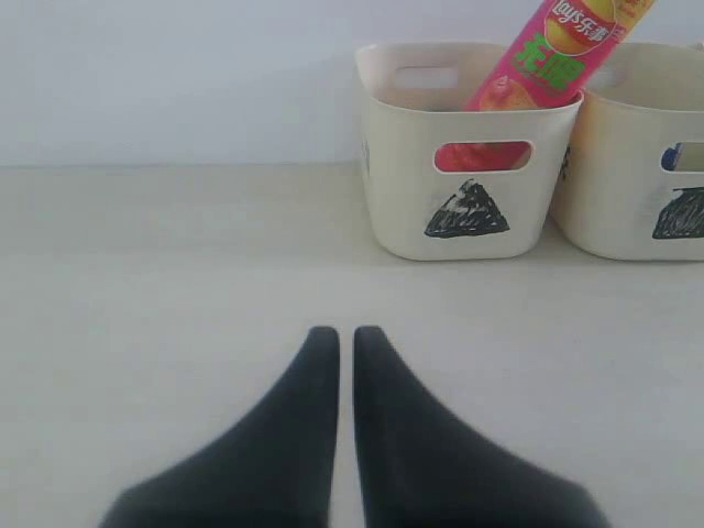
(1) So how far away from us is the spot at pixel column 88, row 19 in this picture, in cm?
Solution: It's about 58 centimeters away.
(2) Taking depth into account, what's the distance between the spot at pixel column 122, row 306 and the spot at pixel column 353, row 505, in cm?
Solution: roughly 25 centimeters
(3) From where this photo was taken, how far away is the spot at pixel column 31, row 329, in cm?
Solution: 41 centimeters, roughly.
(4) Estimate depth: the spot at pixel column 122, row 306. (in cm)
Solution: Depth: 43 centimeters.
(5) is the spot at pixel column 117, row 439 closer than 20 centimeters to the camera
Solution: no
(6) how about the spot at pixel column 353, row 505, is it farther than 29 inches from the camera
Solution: no
